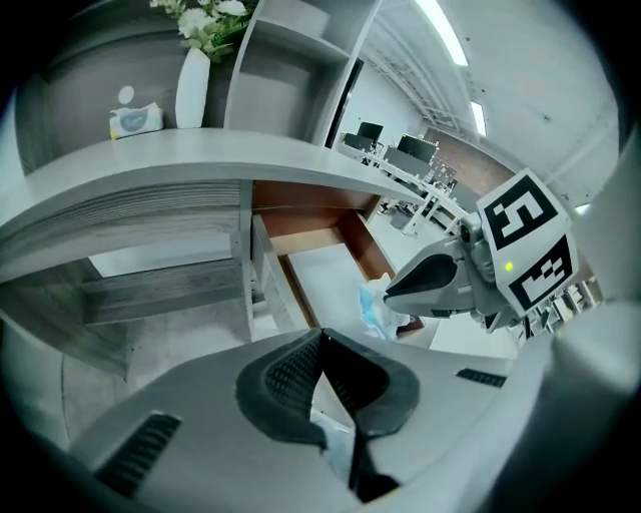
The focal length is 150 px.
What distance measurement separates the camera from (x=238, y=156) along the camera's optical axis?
0.244 ft

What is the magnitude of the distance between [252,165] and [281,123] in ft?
1.21

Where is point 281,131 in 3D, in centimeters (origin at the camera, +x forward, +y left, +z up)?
(31.5, 9.9, 32.0)

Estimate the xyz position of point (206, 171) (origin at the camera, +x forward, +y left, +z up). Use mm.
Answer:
(62, 59, 44)

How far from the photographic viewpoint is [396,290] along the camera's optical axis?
14.2 cm

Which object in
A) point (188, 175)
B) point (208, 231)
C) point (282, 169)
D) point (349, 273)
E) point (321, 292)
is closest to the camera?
point (188, 175)

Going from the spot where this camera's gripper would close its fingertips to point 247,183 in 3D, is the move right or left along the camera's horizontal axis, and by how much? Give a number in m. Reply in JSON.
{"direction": "left", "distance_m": 0.065}

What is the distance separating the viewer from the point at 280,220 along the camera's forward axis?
172 mm

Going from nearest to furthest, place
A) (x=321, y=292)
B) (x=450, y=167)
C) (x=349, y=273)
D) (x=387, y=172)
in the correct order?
(x=321, y=292) < (x=349, y=273) < (x=450, y=167) < (x=387, y=172)

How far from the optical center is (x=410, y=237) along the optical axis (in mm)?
1726

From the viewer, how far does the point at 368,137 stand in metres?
1.87

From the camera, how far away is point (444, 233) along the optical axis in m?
2.69

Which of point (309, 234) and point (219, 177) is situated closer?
point (219, 177)

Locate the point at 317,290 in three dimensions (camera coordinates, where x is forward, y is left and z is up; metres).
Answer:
(0.161, 0.003, -0.036)

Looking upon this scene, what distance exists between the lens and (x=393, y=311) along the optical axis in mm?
143

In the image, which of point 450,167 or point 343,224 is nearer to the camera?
point 343,224

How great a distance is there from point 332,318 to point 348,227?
13.6 centimetres

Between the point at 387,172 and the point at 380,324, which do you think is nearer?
the point at 380,324

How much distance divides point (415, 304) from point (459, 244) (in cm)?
6.3

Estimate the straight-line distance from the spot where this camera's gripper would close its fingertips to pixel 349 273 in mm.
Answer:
93

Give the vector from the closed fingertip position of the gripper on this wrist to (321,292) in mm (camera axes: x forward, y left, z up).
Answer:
(51, 8, 15)

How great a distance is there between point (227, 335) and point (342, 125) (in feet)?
10.33

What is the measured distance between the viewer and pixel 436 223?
9.881 ft

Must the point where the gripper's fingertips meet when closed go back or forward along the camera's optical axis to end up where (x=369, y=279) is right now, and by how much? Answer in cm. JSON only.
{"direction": "forward", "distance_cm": 10.0}

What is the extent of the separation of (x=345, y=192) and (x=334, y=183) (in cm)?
7.0

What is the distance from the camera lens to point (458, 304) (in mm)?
85

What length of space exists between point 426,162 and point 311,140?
5.673 ft
